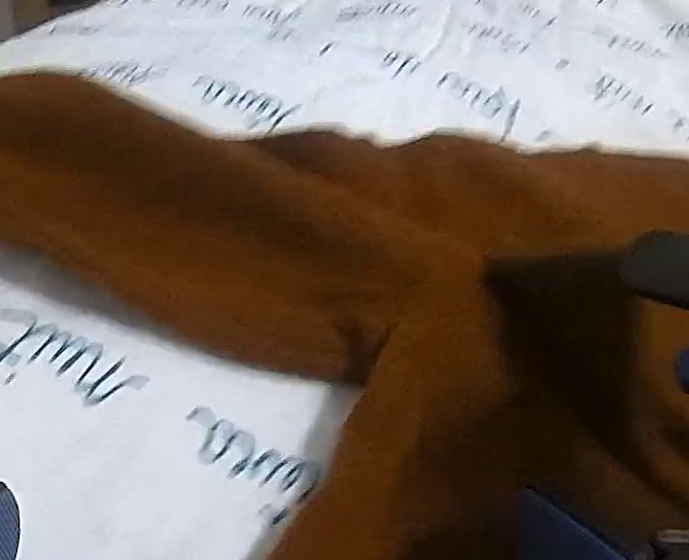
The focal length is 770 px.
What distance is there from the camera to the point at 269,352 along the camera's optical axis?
212mm

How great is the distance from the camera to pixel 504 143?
0.30 m

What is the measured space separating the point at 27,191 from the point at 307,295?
99 mm

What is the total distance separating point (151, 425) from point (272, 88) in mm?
162

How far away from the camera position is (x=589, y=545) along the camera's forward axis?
0.362 ft

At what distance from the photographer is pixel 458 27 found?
0.38 m

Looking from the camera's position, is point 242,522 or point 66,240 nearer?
point 242,522

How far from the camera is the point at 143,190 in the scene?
238mm

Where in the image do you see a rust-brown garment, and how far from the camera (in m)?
[236,247], 0.231 m

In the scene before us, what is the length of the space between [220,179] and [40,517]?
11.6 cm

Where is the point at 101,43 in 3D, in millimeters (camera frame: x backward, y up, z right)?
(-339, 112, -112)

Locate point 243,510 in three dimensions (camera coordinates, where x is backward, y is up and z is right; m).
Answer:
(-0.181, -0.056, -0.024)

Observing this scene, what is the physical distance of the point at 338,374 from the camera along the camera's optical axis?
0.21 metres

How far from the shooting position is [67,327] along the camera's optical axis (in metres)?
0.21

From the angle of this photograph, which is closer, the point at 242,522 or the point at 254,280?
the point at 242,522

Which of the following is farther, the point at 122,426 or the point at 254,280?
the point at 254,280

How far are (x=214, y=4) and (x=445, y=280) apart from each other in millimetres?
269

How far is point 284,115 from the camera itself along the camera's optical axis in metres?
0.29
